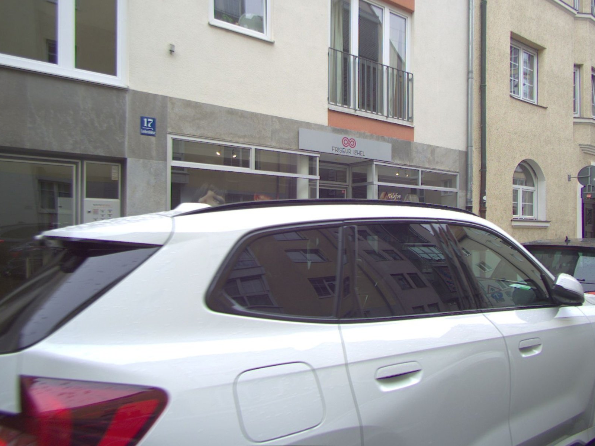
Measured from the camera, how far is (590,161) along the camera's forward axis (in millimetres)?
12188

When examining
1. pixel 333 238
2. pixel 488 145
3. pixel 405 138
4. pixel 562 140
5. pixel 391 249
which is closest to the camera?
pixel 333 238

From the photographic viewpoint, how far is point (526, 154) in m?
10.2

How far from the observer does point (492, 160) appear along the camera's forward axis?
369 inches

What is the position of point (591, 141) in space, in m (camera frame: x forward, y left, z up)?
(11.94, -9.63, 2.53)

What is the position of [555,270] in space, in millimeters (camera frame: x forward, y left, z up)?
(2088, -1489, -258)

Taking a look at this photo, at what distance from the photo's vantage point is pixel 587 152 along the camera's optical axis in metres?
12.2

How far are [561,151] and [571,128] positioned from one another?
894 millimetres

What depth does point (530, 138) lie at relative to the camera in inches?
405

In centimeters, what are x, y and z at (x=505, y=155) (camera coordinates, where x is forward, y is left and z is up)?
(963, -553, 169)

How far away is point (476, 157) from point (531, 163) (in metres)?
2.85

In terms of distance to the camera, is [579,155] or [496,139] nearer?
[496,139]

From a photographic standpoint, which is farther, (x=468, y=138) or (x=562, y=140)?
(x=562, y=140)

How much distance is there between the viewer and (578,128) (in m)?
11.6

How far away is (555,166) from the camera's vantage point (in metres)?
11.0

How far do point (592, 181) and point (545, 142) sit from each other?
3.45 metres

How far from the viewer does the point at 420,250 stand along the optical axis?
1743 mm

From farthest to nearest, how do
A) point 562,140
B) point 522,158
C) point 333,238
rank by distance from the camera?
point 562,140 > point 522,158 > point 333,238

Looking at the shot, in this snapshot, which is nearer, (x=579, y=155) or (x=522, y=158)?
(x=522, y=158)

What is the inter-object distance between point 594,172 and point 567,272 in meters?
13.5

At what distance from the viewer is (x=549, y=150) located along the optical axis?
35.6ft

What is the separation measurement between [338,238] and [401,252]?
0.38m

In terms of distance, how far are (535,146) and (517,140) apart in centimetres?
95
